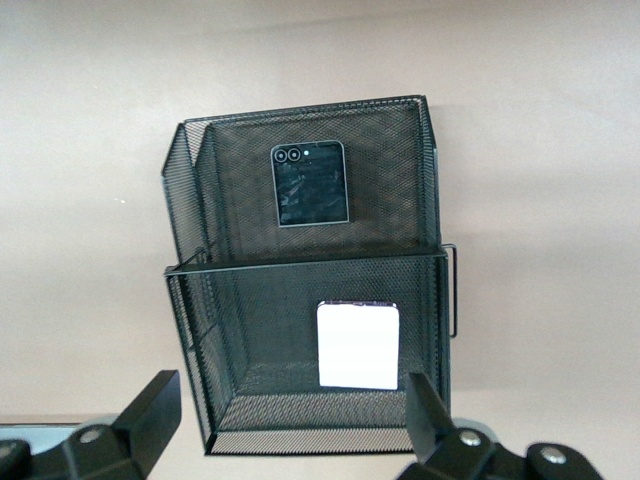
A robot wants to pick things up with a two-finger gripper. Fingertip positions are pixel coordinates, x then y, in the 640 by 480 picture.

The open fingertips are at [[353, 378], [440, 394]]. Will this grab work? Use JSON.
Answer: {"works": false, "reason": "finger_hits_object"}

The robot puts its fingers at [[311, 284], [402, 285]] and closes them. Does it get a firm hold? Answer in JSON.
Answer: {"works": false, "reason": "off_balance"}

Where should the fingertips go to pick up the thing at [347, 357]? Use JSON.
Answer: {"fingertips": [[313, 333], [404, 333]]}

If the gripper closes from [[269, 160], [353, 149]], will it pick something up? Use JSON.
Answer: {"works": true}

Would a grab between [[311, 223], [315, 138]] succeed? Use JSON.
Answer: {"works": false, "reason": "blocked"}

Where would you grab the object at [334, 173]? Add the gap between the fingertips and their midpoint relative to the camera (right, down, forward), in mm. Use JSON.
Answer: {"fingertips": [[271, 184], [355, 179]], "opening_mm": 90, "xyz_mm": [-10, -63, 412]}

